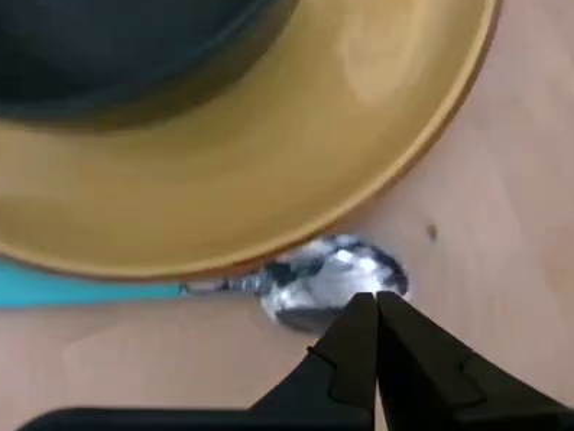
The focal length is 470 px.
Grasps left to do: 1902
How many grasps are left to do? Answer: There are 1902 grasps left to do.
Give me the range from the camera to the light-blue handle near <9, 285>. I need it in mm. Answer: The light-blue handle near <9, 285> sits about 187 millimeters away.
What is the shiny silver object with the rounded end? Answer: It is a spoon.
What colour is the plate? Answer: The plate is mustard yellow with a brown rim.
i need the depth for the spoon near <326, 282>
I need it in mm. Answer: It's roughly 171 millimeters from the lens.
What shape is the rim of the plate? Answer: Round and curved
